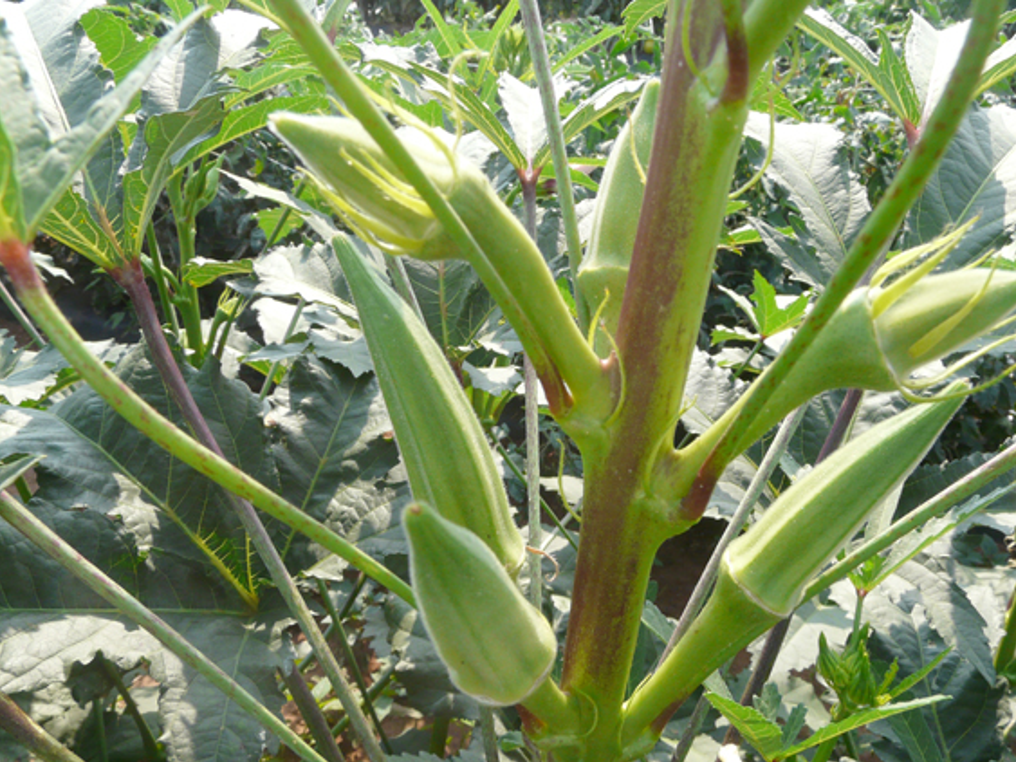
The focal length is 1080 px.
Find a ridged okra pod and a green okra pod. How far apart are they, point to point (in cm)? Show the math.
Ridged okra pod: at (885, 342), depth ~ 25.5 cm
Green okra pod: at (787, 555), depth ~ 27.8 cm
Gap in the image plane ~ 5.6 cm
Depth gap = 27.8 - 25.5 = 2.3 cm
Total distance = sqrt(gap in the image plane**2 + depth gap**2) = sqrt(5.6**2 + 2.3**2) = 6.1 cm
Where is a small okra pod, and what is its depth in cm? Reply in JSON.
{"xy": [477, 613], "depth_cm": 25.2}
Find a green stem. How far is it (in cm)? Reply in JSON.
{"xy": [262, 538], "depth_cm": 32.3}
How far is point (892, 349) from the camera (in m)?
0.256
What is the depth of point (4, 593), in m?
0.374
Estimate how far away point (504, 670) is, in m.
0.260
